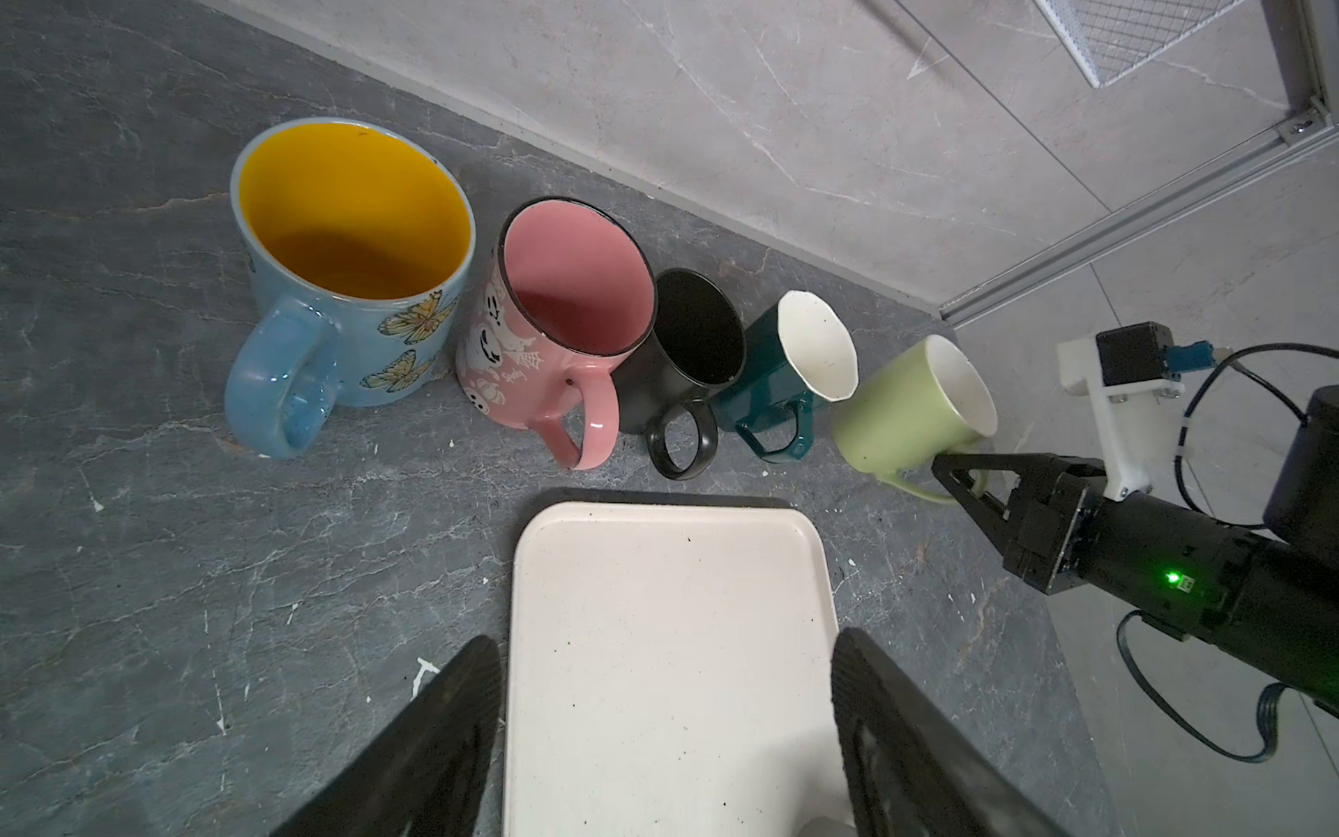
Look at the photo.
Would the green mug located at x=890, y=413 be on the right or left hand side of a person facing the camera head-on?
Left.
If the photo were cut vertically halfway between the blue mug located at x=395, y=353 and the green mug located at x=890, y=413, would the green mug located at x=890, y=413 be on the right or left piece?
Right.
